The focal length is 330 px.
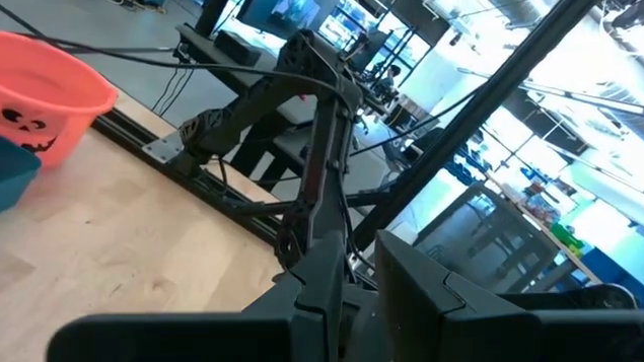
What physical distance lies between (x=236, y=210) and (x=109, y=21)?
11.311 feet

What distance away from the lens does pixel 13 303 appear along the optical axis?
1.096ft

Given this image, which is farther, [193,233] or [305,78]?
[193,233]

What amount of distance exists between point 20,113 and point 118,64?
2.709 m

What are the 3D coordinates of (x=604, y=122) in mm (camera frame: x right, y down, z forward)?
(3612, -751, 4118)

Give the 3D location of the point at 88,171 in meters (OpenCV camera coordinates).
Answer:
(-0.374, -0.015, 0.525)

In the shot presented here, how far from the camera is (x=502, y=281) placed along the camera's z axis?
4.657 ft

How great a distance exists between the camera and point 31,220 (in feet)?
1.344

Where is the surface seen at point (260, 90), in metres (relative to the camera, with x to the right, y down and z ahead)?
(-0.095, -0.139, 0.507)

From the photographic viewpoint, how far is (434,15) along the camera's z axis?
4272 mm

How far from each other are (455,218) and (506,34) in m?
3.756

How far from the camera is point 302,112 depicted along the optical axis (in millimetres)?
1058

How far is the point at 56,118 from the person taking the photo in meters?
0.402

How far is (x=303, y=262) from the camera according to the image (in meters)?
0.080

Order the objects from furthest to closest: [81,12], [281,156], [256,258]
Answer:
[81,12] → [281,156] → [256,258]

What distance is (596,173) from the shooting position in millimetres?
4207

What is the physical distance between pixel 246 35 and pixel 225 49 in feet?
0.311

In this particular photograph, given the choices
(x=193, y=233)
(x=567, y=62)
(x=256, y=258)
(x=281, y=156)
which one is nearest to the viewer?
(x=193, y=233)

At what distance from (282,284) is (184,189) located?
0.625 meters

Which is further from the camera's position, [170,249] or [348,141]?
[170,249]

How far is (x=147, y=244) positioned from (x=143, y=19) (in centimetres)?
413.8

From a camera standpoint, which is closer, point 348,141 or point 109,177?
point 348,141

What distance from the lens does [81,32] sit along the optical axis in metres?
2.607
